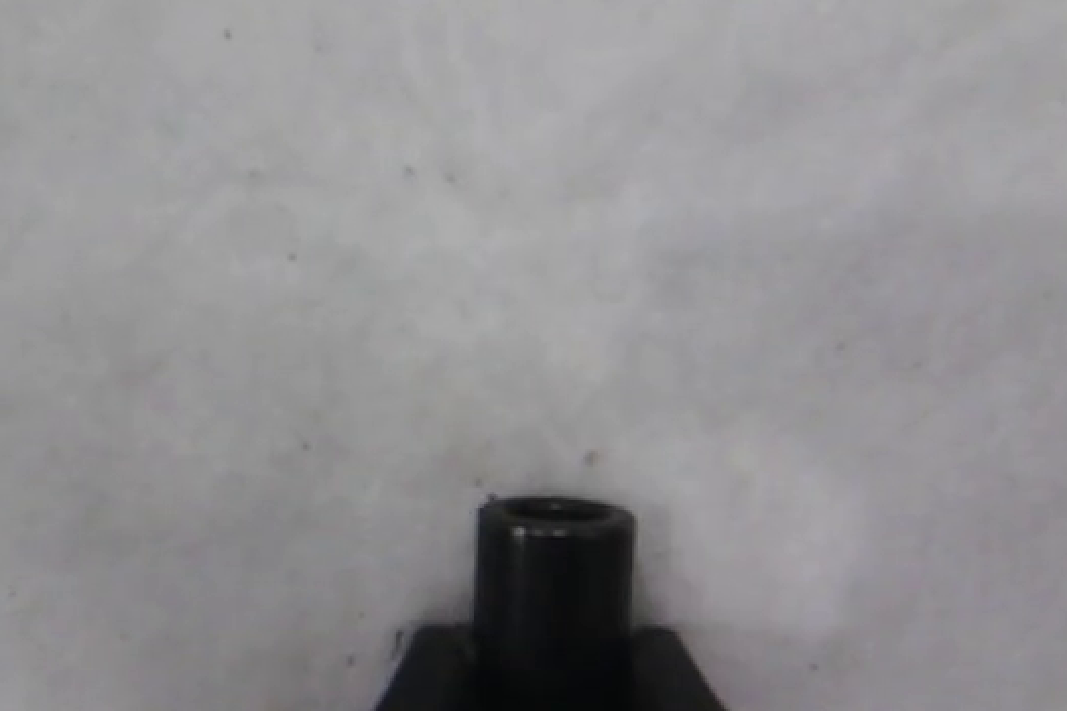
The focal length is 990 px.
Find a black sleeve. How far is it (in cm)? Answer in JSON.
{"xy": [555, 577], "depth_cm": 10.6}
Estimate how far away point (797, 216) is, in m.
0.108
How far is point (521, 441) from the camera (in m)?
0.111
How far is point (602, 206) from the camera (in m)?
0.107
